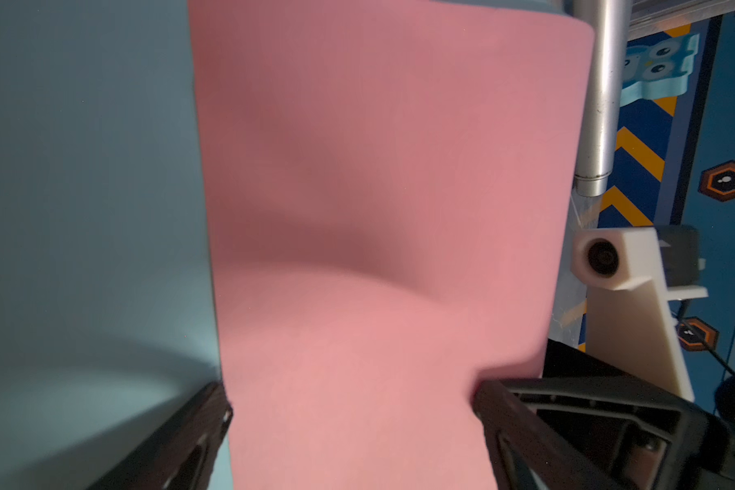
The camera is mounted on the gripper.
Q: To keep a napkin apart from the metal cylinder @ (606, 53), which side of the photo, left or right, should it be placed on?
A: Left
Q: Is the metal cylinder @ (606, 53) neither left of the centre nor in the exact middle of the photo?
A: Yes
